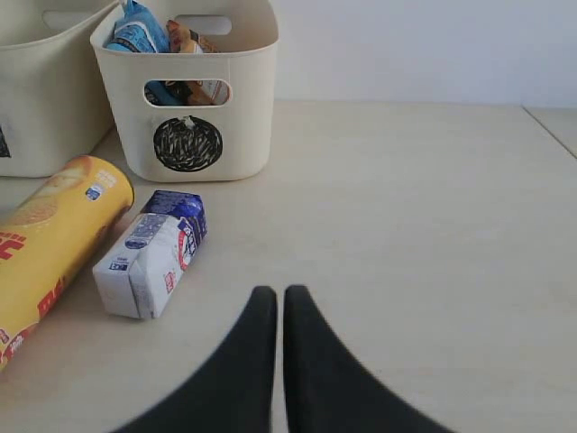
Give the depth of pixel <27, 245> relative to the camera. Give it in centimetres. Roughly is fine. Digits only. 31
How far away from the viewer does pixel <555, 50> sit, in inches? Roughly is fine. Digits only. 24
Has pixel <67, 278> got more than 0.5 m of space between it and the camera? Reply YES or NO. NO
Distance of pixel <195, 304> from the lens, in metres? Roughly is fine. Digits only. 0.34
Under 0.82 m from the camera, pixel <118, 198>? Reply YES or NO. YES
